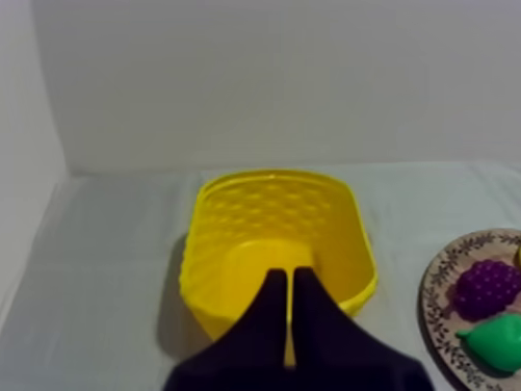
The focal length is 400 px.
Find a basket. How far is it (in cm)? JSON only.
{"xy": [274, 179], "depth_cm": 52.6}
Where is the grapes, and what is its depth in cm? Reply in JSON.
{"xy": [488, 285], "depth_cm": 43.8}
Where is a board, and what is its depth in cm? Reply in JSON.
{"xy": [436, 302], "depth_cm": 47.4}
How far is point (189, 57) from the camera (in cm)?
61.0
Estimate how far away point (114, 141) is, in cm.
67.8
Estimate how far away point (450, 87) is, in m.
0.668
